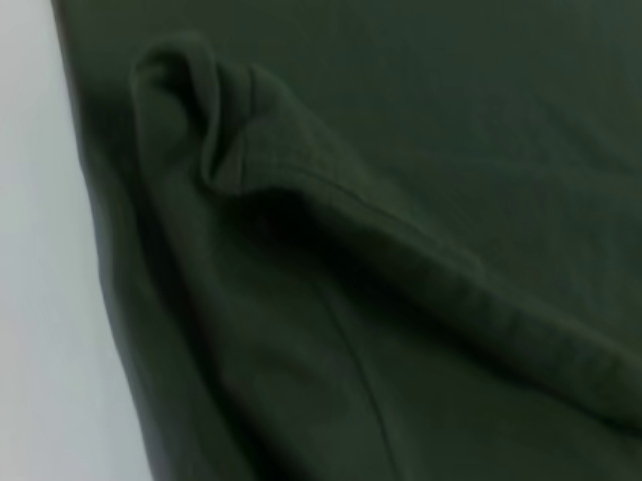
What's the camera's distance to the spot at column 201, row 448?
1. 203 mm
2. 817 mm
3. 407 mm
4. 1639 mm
1.
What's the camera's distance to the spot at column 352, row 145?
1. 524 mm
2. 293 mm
2.
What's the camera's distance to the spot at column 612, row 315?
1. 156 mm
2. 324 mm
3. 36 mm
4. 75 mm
2.
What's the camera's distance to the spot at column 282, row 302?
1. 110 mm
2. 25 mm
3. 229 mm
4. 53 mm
3.
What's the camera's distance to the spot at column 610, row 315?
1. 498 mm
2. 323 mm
2.
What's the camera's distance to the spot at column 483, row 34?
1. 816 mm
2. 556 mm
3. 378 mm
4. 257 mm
3.
